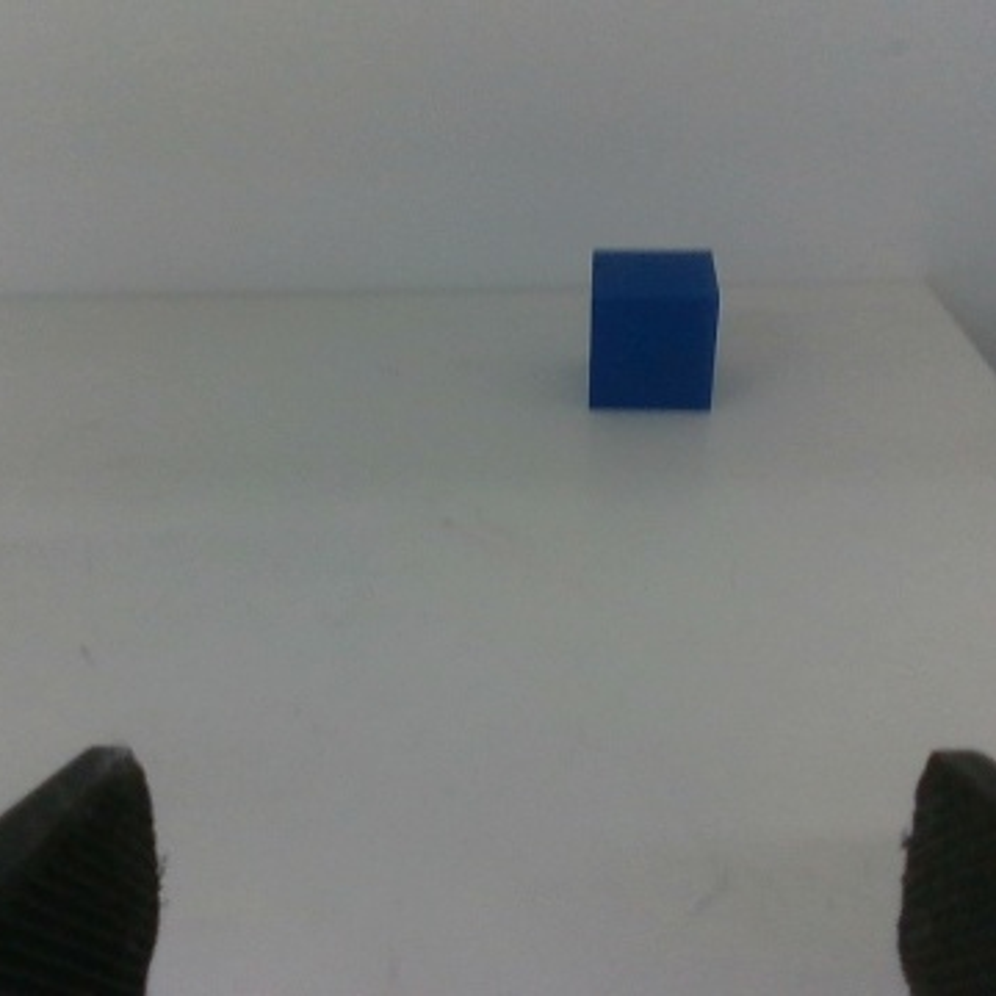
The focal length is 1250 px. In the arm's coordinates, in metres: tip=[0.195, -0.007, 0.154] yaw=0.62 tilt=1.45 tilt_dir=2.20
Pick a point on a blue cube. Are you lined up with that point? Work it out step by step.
Blue cube: at (651, 330)
Going straight down, the gripper lands: below the image
Gap right in the image ≈ 0.063 m
Gap up in the image ≈ 0.385 m
Image right, in the arm's axes = (cos(yaw), sin(yaw)) = (cos(0.62), sin(0.62)) = (0.814, 0.581)
Image up, in the arm's axes = (-sin(yaw), cos(yaw)) = (-0.581, 0.814)
Move = gap right × image right + gap up × image up = 0.063 × (0.814, 0.581) + 0.385 × (-0.581, 0.814) = (-0.172, 0.350) m
Goal = tip + move = (0.195, -0.007) + (-0.172, 0.350) = (0.023, 0.343) m
Length of the move = √((-0.172)² + 0.350²) = 0.390 m
Lined up (within 0.02 m)? 0.390 ≥ 0.02, so no
